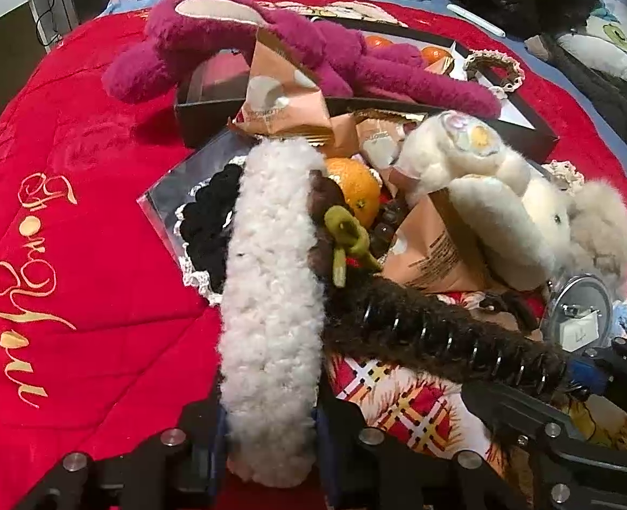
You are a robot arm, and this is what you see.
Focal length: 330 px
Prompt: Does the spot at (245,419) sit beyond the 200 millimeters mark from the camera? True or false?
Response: False

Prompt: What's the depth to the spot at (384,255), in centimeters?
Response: 16.0 centimeters

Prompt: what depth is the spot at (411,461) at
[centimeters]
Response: 6.5 centimeters

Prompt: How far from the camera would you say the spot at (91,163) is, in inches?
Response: 7.6 inches

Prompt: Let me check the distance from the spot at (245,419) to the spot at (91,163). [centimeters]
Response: 21.1 centimeters

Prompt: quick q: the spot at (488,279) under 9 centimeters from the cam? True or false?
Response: False

